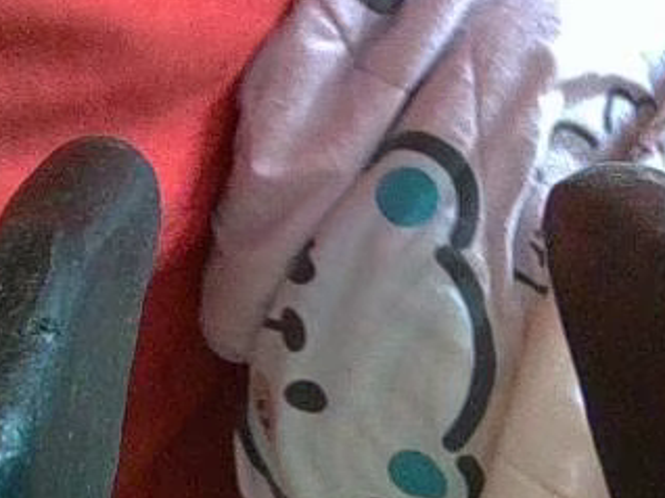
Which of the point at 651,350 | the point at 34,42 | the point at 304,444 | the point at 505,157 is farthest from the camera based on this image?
the point at 304,444

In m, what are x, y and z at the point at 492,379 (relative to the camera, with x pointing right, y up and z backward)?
(0.067, -0.054, -0.369)

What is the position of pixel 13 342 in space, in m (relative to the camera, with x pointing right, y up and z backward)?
(-0.024, -0.007, -0.064)

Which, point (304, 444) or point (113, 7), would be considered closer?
point (113, 7)

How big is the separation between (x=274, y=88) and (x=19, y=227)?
29.8 cm

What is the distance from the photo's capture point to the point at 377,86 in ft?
1.21

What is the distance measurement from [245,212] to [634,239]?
0.32 m

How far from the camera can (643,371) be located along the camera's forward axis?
84mm

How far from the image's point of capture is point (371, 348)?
388 mm

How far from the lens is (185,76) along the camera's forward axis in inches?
11.41

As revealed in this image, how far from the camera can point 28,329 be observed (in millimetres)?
65

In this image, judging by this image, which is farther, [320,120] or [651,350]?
[320,120]

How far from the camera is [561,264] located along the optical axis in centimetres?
10.7

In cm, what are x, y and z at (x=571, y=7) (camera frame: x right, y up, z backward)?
(10.6, 10.7, -36.7)

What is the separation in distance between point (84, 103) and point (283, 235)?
16.8 centimetres

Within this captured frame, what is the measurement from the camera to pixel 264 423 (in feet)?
1.45

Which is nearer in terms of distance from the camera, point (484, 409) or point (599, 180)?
point (599, 180)

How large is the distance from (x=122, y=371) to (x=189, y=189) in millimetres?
287

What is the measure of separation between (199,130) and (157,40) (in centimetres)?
10.8

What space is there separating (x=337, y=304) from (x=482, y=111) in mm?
108

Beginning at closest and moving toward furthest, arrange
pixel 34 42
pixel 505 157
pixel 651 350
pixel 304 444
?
pixel 651 350
pixel 34 42
pixel 505 157
pixel 304 444

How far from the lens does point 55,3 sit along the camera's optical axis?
0.612ft

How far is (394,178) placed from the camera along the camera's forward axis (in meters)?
0.37
